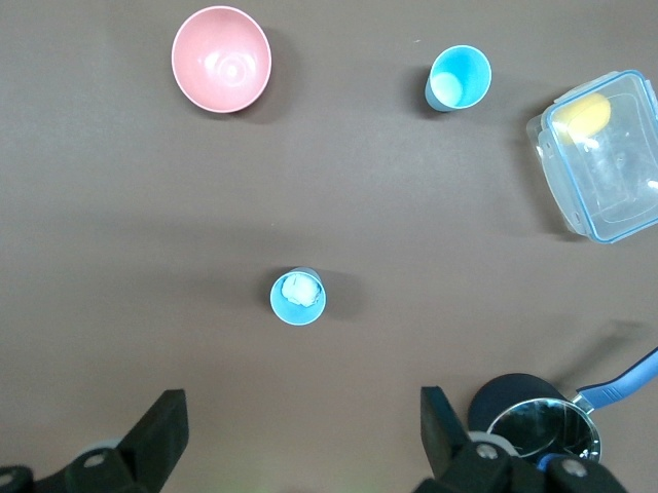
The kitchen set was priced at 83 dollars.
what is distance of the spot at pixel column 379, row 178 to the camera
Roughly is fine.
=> 23 inches
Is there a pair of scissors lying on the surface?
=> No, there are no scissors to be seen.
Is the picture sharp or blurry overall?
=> The picture is fairly sharp overall, with the objects clearly outlined.
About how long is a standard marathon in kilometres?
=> About 42 kilometres
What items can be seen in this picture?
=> There is a pink bowl, two blue cups, a clear plastic container with something yellow in it, a pot with a blue handle, and dark gripper parts.
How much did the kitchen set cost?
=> The kitchen set cost 83 dollars.
